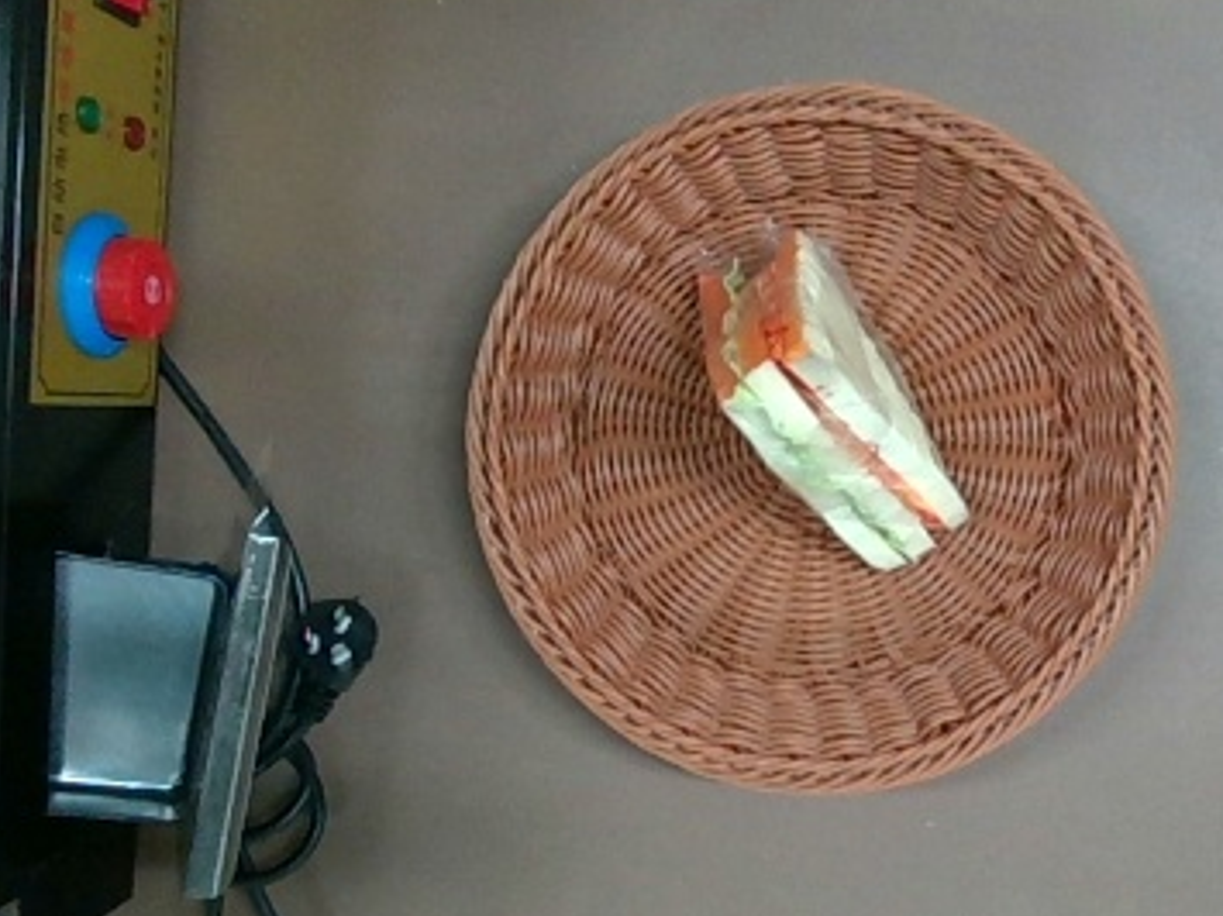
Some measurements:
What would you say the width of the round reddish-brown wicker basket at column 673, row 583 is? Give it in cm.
28.9cm.
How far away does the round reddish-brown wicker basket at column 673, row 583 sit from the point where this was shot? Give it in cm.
59.2cm.
